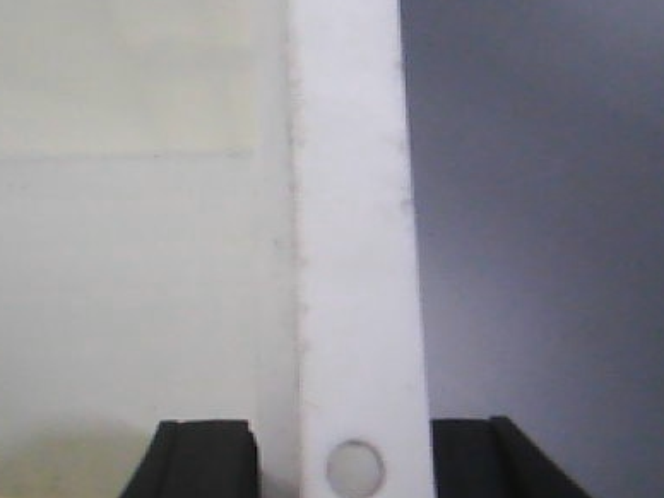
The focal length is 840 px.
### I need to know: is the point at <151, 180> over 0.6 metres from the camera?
no

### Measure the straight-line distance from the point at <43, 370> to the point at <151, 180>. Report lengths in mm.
Just about 81 millimetres.

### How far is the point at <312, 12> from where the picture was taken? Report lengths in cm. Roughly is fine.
It's about 10 centimetres away.

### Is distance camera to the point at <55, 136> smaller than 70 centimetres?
yes

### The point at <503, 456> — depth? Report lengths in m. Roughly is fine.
Depth: 0.10 metres.

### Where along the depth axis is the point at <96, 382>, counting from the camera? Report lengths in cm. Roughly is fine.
Close to 30 centimetres.

